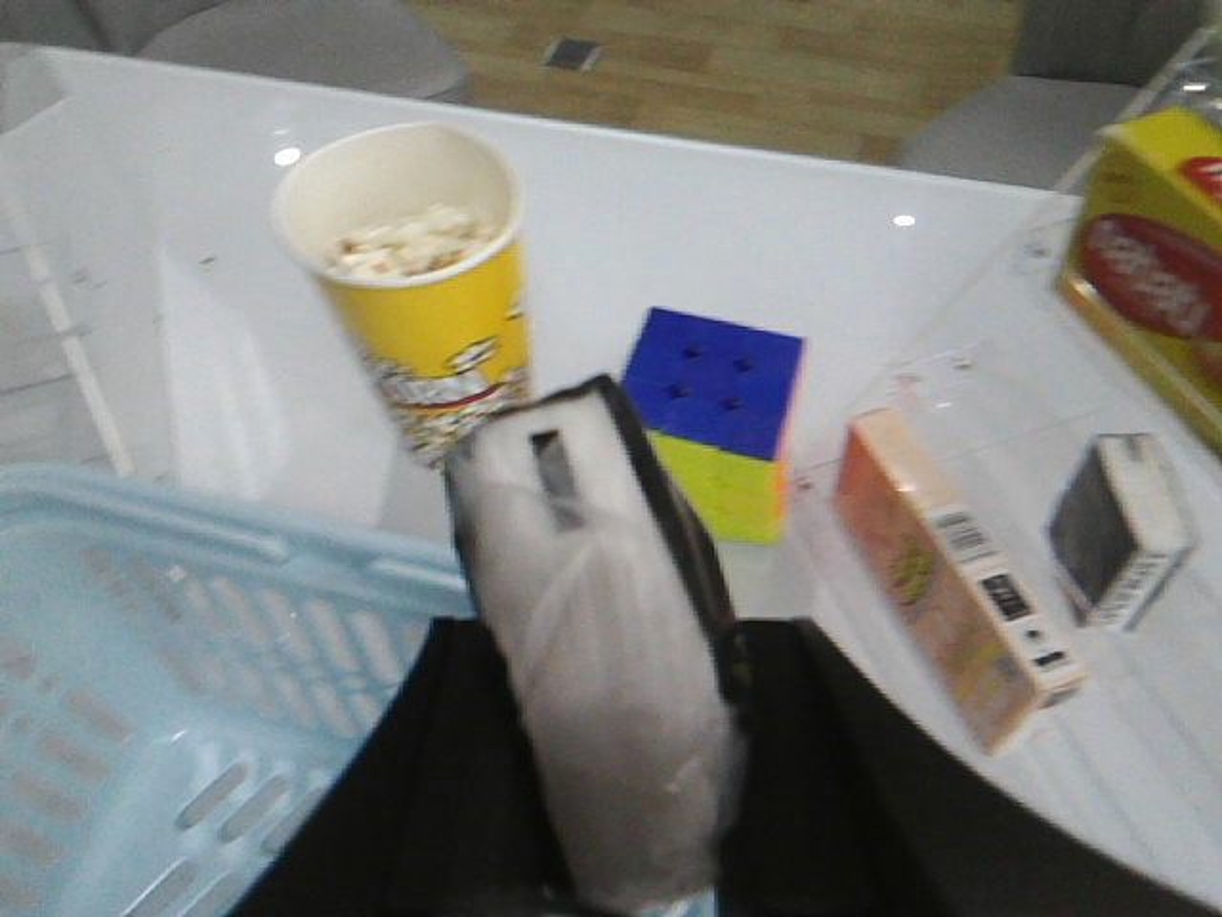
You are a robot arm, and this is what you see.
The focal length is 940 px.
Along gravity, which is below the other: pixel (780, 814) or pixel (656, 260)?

Pixel (656, 260)

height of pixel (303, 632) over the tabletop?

5.1 in

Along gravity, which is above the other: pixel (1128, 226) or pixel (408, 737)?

Pixel (408, 737)

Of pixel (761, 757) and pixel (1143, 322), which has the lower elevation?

Pixel (1143, 322)

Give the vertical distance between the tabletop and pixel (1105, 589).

4.3 in

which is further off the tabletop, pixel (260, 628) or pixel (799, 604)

Pixel (260, 628)

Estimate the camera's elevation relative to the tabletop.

18.2 in

